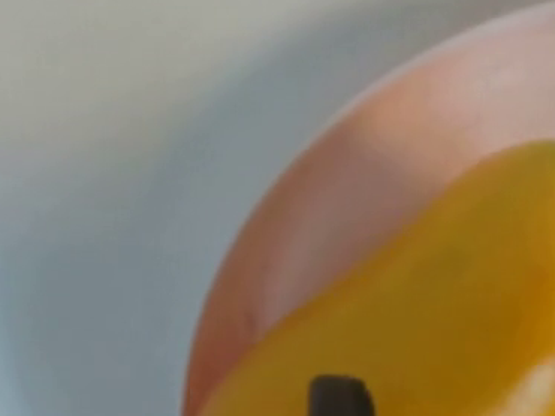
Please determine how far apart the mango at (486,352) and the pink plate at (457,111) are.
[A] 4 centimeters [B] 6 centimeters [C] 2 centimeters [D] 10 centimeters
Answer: B
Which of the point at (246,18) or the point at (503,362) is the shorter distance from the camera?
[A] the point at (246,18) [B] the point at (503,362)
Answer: B
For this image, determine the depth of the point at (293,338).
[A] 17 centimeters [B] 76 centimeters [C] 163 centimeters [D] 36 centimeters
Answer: A
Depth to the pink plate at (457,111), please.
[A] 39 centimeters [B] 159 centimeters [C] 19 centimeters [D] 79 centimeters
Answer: C
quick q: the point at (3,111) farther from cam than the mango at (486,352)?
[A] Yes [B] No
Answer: A
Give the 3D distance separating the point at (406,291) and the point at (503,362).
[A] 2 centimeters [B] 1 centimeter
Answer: A
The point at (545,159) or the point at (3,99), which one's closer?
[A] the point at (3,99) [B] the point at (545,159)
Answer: B
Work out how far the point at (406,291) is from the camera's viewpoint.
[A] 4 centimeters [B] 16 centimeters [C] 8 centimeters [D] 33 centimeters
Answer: B
